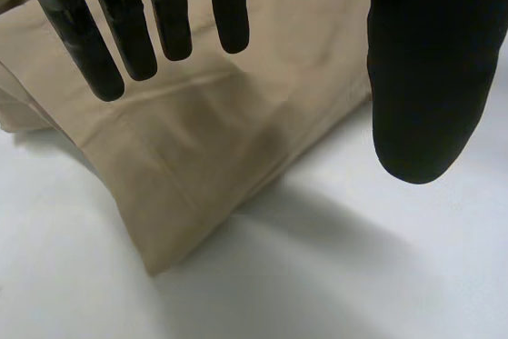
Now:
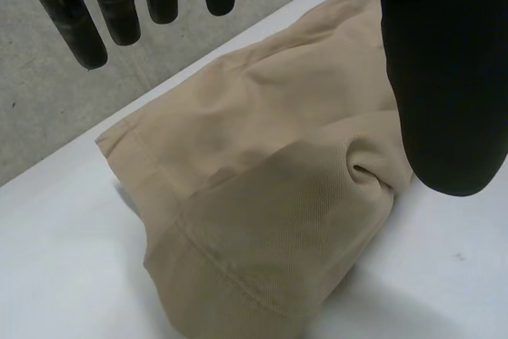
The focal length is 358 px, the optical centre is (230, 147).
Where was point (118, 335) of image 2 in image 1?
[21, 190]
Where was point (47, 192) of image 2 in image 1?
out of view
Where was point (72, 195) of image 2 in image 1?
out of view
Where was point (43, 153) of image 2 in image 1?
out of view
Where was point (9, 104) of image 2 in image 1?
out of view
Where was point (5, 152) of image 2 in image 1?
out of view
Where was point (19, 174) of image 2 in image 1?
out of view
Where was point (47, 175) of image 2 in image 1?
out of view
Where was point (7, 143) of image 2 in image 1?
out of view
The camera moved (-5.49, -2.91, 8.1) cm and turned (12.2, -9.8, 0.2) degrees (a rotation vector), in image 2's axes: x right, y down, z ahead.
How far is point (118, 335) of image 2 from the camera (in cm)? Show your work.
Same point in image 1: (21, 190)
Lens distortion: small
With the camera's turn undone = (21, 190) rotated by (-12.2, 9.8, -0.2) degrees = (89, 264)
Parallax in y = 264 - 335 = -71 px
Pixels from centre = 264 - 147 = 117 px
Depth = (focal length * move down - pixels from centre * move ahead) / parallax = (358 * (-2.91) - 117 * 8.1) / (-71) = (-1041.78 - 947.7) / (-71) = -1989.48 / (-71) = 28.0 cm
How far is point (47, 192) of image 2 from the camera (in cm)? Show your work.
Same point in image 1: out of view, so can't triangulate
Depth ~ 48.9 cm
